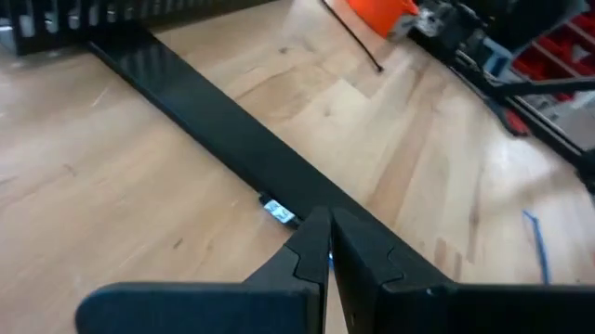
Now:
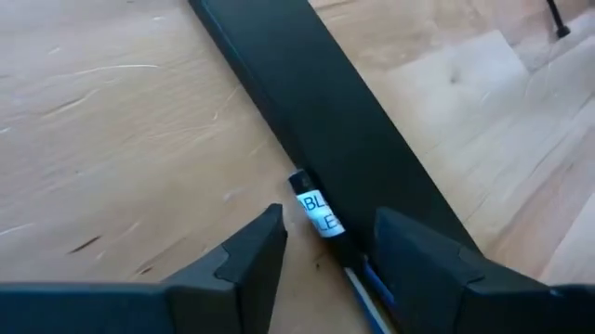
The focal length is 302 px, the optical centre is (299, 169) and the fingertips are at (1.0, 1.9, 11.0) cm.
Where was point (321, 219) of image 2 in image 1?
[281, 213]
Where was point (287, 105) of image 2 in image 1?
[242, 159]
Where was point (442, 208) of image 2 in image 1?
[341, 194]
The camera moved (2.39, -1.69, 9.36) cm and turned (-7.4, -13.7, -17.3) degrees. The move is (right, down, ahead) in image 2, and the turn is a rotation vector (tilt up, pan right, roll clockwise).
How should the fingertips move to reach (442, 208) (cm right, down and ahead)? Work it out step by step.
Same point in image 1: (341, 194)
Lens distortion: small
With the camera's turn undone = (341, 194) rotated by (7.4, 13.7, 17.3) degrees = (413, 179)
Parallax in x = 413 - 442 = -29 px
Pixels from centre = 413 - 299 = 114 px
Depth = (focal length * move right - pixels from centre * move ahead) / parallax = (302 * 2.39 - 114 * 9.36) / (-29) = (721.78 - 1067.04) / (-29) = -345.26 / (-29) = 11.9 cm
Right of the camera = (x - centre x) * depth / focal length = (442 - 299) * 11.9 / 302 = 5.6 cm
Down from the camera = (y - centre y) * depth / focal length = (208 - 169) * 11.9 / 302 = 1.5 cm
From the fingertips = (right, down, depth) - fingertips = (5.6, 1.5, 11.9) - (1.0, 1.9, 11.0) = (4.6, -0.4, 0.9) cm
Would the fingertips close on that exact spot? maybe
